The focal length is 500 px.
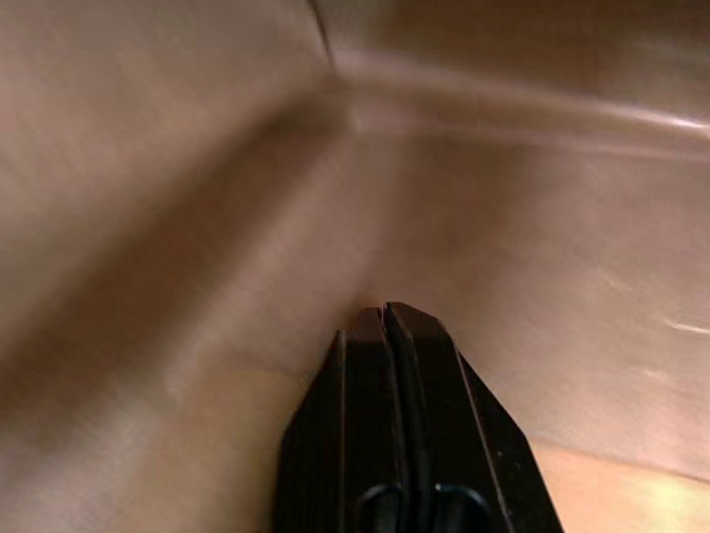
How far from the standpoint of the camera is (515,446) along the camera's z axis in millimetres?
64

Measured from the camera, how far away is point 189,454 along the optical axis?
0.077 m

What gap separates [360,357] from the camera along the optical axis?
0.218ft

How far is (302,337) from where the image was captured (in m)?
0.084

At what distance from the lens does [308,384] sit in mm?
67

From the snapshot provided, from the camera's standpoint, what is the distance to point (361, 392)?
2.54 inches

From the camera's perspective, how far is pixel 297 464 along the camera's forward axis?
0.193ft
